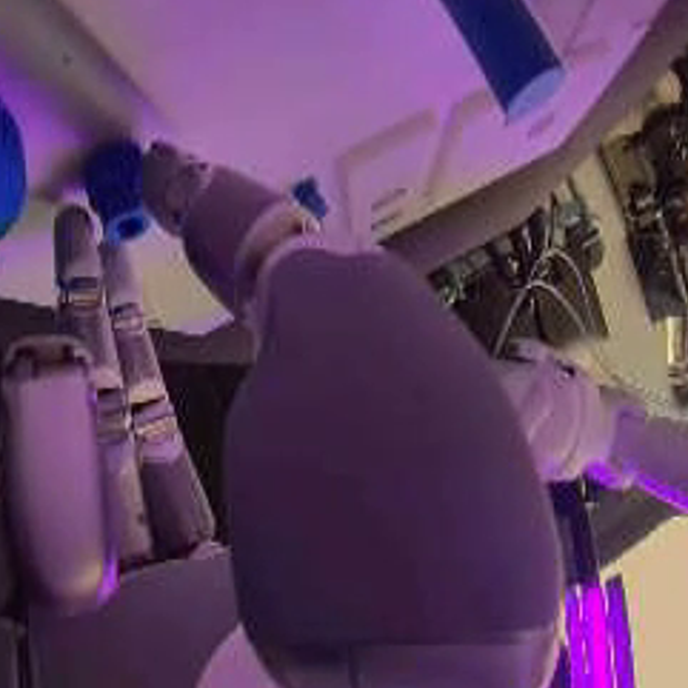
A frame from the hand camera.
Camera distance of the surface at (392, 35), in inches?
4.6 in

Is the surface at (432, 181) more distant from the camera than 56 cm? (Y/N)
N

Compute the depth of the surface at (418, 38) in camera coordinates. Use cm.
12.5 cm

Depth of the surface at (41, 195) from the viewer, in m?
0.093 m

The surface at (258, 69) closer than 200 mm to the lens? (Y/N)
Y

